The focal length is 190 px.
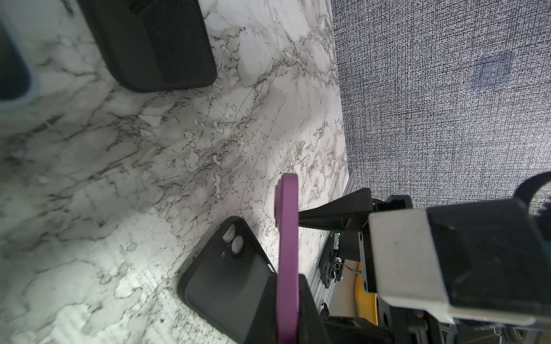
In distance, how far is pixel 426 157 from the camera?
58.5 centimetres

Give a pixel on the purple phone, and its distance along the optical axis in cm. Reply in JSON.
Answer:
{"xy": [287, 226], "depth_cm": 7.3}

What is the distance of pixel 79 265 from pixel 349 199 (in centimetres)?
17.1

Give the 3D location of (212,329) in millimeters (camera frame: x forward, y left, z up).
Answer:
(168, 62, -125)

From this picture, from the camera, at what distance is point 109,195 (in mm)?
107

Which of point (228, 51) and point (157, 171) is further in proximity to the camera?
point (228, 51)

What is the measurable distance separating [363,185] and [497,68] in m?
0.424

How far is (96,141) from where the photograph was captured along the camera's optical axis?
10.3 centimetres

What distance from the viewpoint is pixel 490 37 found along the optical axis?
1.416 feet

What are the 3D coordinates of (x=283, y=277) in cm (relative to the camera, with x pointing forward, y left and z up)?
(6.7, 0.0, -3.3)

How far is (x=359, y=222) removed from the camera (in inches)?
5.94

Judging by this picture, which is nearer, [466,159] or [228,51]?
[228,51]

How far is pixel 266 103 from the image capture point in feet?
0.784

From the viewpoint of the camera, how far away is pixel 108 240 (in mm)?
107

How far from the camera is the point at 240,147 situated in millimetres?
199

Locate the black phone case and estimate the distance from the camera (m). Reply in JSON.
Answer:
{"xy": [227, 279], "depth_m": 0.179}

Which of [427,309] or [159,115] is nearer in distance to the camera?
[427,309]

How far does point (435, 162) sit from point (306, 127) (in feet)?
1.580

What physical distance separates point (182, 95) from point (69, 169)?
80 millimetres
